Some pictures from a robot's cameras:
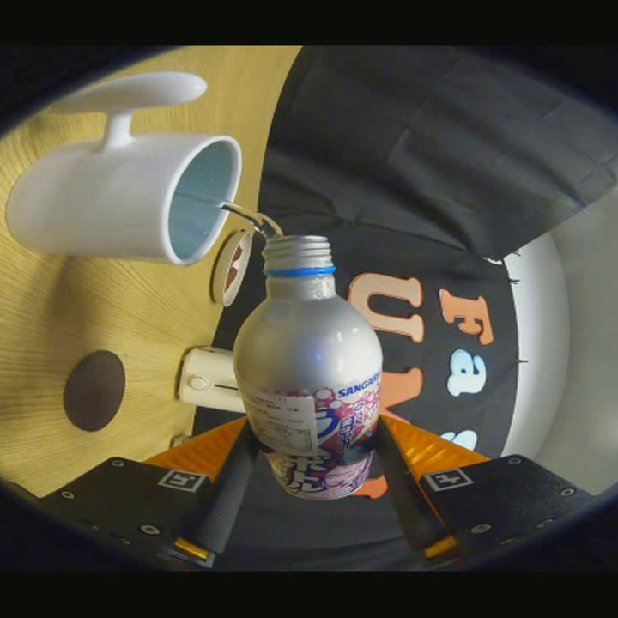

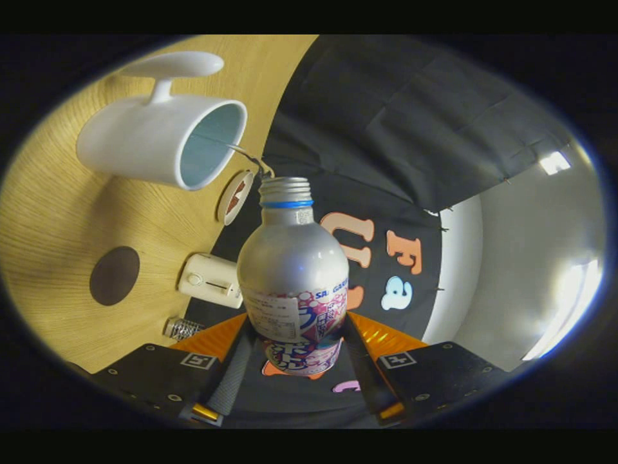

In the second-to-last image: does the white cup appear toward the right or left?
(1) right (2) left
2
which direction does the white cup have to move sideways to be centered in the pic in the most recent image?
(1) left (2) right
2
